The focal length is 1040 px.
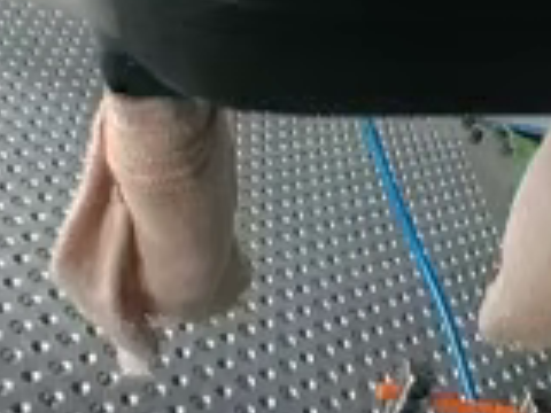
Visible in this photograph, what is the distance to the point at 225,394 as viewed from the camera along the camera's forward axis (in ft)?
1.500

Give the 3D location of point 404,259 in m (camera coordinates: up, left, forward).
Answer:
(-0.032, -0.076, 0.614)

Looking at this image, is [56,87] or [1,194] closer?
[1,194]

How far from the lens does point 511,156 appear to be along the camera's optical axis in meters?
0.827

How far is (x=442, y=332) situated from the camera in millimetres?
559

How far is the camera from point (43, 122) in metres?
0.614

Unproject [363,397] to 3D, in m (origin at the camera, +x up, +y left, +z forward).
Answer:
(-0.089, -0.041, 0.484)

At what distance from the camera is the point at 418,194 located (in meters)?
0.702

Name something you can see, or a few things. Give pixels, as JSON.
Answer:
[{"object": "blue cable", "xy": [421, 266]}]

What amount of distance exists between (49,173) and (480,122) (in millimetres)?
422

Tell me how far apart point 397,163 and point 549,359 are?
21.5 centimetres

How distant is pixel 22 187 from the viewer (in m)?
0.546

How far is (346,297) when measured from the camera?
556 mm

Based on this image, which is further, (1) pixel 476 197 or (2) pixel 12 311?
(1) pixel 476 197

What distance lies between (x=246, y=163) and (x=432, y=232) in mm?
126

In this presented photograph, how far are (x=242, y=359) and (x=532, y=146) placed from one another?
46.4cm

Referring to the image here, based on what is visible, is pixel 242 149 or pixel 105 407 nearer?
pixel 105 407

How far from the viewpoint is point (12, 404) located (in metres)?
0.408
